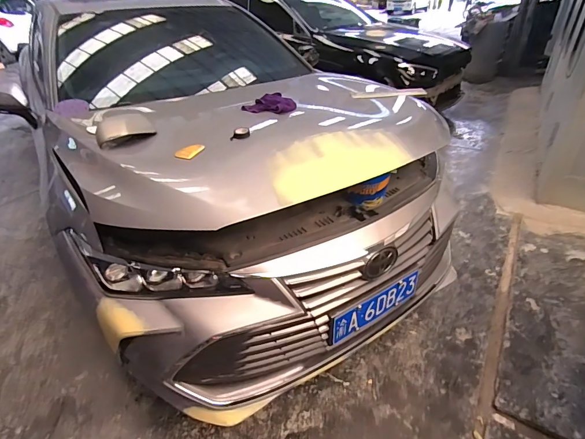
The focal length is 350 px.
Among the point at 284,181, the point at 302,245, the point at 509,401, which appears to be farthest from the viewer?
the point at 509,401

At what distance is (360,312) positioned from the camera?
4.225 ft

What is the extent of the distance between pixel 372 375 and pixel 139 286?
3.650 feet

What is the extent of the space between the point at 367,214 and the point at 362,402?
0.831 m

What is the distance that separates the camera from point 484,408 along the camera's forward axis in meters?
1.505

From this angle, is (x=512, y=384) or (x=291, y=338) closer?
(x=291, y=338)

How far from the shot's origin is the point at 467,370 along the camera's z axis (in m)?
1.592

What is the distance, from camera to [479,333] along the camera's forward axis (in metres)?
1.792

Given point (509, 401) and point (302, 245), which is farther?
point (509, 401)

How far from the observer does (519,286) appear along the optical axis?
6.710ft

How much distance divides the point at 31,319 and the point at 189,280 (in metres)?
1.532

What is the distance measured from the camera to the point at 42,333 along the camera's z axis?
76.89 inches

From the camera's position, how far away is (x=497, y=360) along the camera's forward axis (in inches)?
65.99

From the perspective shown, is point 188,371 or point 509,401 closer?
point 188,371

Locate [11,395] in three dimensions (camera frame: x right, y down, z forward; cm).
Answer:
(-131.8, 82.5, 166.1)

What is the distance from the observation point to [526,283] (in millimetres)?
2056

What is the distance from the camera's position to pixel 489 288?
80.16 inches

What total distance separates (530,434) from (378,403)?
0.607 meters

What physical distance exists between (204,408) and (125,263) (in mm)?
592

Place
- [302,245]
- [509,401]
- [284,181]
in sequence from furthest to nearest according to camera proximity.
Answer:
1. [509,401]
2. [302,245]
3. [284,181]

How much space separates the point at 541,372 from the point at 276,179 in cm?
153.6

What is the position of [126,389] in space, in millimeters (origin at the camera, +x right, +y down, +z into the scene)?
(-758, 777, 1622)

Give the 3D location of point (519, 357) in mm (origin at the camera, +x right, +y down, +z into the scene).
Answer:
(1073, 655, 1676)
